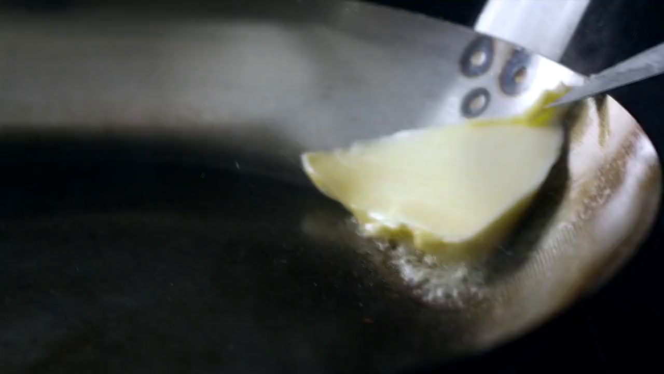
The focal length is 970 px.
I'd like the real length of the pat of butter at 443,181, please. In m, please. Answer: about 0.063 meters
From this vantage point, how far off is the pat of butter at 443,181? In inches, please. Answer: about 10.3 inches
